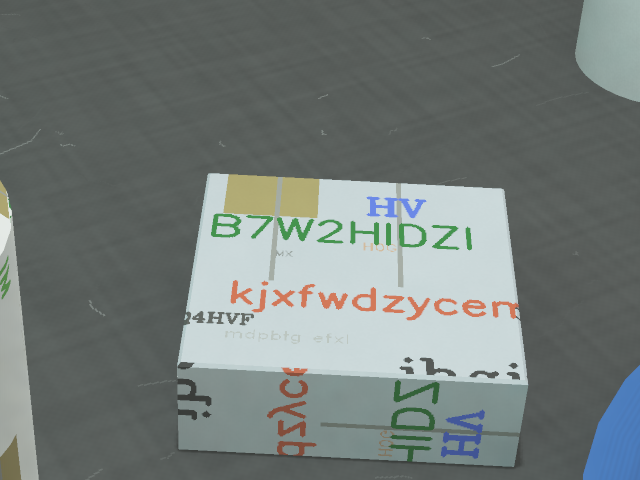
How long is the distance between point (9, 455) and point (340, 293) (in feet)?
0.416

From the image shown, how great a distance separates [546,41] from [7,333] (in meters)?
0.328

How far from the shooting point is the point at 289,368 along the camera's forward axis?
342 mm

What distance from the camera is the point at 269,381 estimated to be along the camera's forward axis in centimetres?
34.3

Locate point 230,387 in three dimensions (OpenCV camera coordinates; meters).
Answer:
(-0.021, 0.035, 0.345)

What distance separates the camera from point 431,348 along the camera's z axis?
0.349 meters

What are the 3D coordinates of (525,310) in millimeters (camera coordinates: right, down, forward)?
(57, 20, 407)

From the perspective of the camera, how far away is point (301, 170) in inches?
18.02

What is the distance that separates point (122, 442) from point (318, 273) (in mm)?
64

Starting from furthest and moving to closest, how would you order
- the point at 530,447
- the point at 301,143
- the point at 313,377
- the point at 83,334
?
the point at 301,143
the point at 83,334
the point at 530,447
the point at 313,377

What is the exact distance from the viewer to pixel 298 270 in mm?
371

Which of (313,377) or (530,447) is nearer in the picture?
(313,377)

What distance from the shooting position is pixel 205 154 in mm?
462

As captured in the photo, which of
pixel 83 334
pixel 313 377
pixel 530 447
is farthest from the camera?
pixel 83 334

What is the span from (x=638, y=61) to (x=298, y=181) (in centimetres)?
15.0

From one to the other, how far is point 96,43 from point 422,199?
168mm

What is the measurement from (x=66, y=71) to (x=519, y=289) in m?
0.180

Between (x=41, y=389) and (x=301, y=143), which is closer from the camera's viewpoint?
(x=41, y=389)

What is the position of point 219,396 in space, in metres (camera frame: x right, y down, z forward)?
(-0.024, 0.037, 0.347)

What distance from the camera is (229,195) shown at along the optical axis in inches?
15.58

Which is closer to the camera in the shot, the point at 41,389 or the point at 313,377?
the point at 313,377

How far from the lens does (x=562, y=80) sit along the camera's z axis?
0.509m

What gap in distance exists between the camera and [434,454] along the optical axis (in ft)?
1.168
